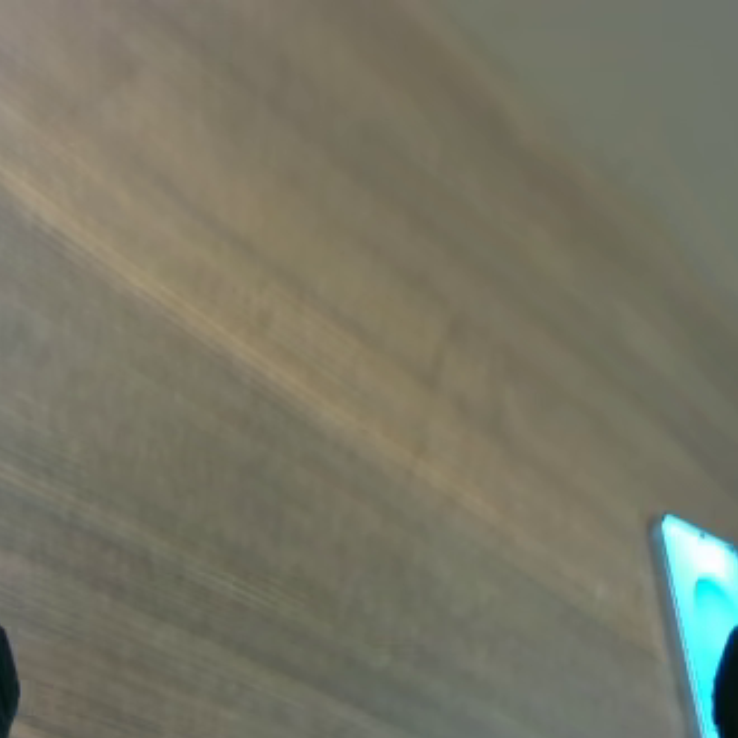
What is the depth gap between the gripper fingertips and the phone, along the approach direction only? Reply in plain English. Along the gripper's pointing direction, the phone lies ahead of the fingertips by 208 mm.
Give the lateral move that would center the gripper on the phone. Reply in plain English. The left/right gap between the gripper fingers and the phone measures 160 mm right.
